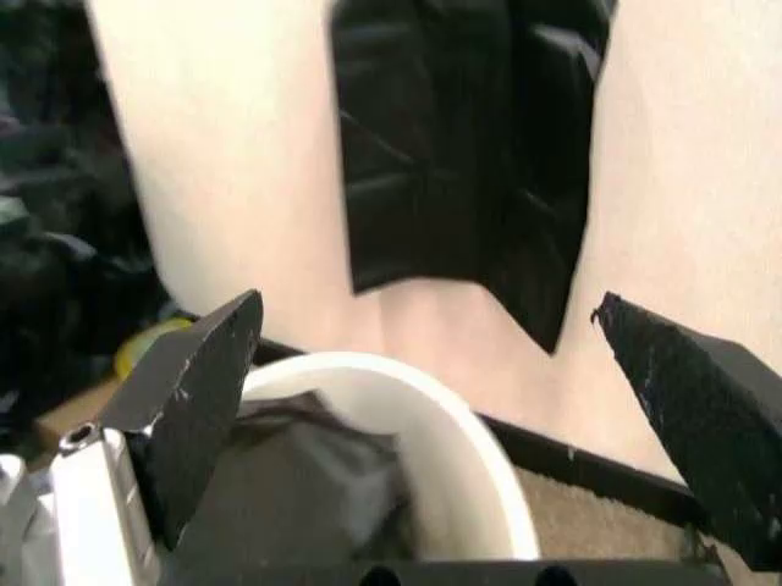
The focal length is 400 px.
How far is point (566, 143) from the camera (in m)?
0.35
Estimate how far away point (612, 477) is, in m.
0.55
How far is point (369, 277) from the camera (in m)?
0.51
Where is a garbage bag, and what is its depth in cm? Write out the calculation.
Location: (466, 97)
Endpoints: (341, 144), (587, 176)
Span in the image = √((587 - 341)² + (176 - 144)²) = 248 px
Physical span ≈ 24.6 cm
Distance from the camera = focal length × physical span / span in the image = 400 × 24.6 / 248 = 39.7 cm
